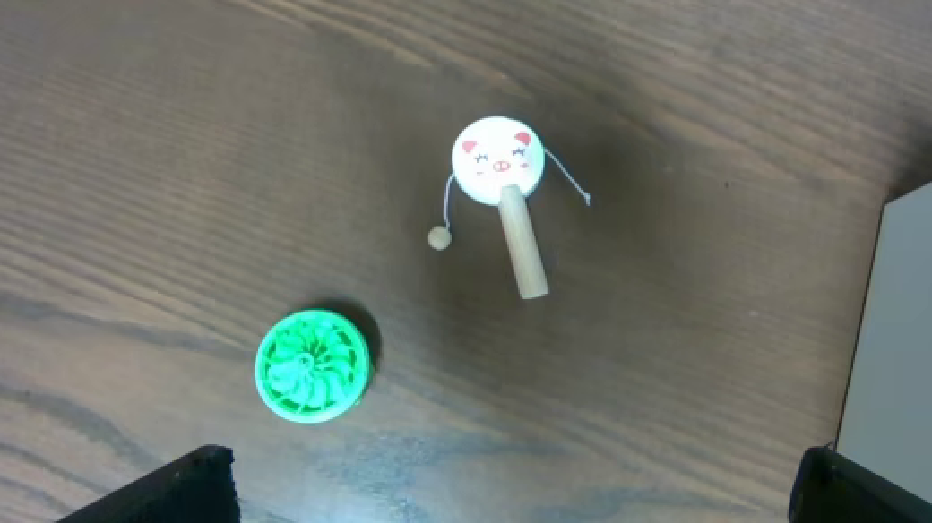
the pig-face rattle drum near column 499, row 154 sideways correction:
left by 0.4 centimeters
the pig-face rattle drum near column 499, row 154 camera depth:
31.2 centimeters
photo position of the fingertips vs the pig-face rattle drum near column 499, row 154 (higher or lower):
lower
